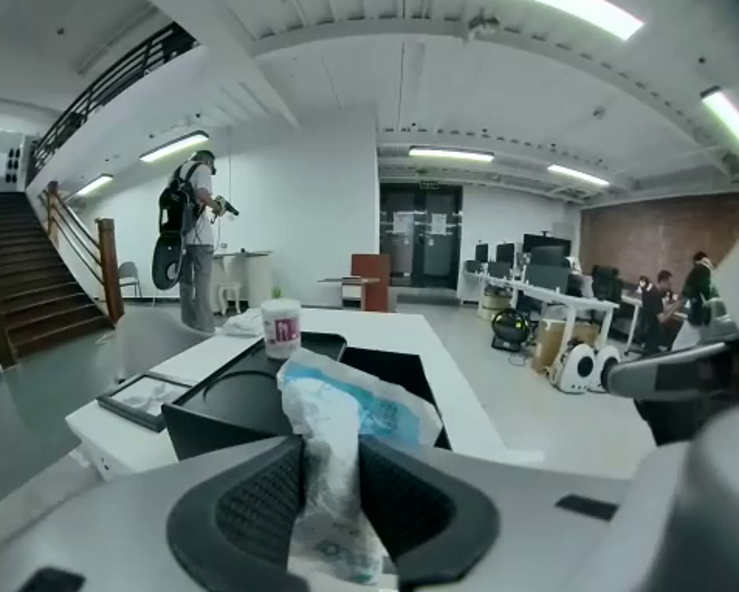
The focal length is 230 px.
the point at (505, 166) depth estimate = 385 centimetres
measured depth of the point at (346, 192) = 283 centimetres
nearer item, the point at (123, 392) vs the point at (451, 209) = the point at (123, 392)
the point at (417, 160) or the point at (134, 464) farther away = the point at (417, 160)
lens-to-point at (175, 155) distance = 271 centimetres
3D dist the point at (123, 392) to the point at (134, 464) = 17 centimetres
